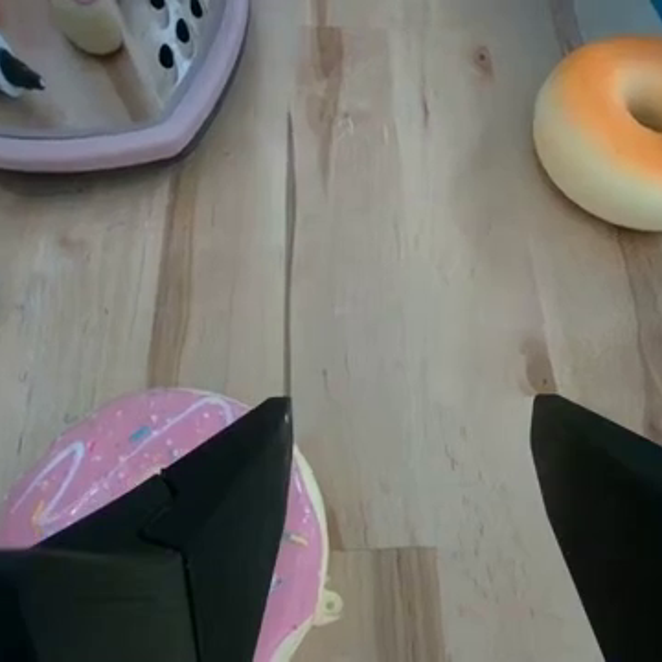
1. If you counted objects on each side of the photo's vertical midline, which side's count, right or left, would leave out the doughnut located at column 651, row 131?
(1) left
(2) right
1
2. Judged from the camera's view, is the sentence 'the doughnut located at column 651, row 131 is not on the gripper's left' false or true?
(1) true
(2) false
1
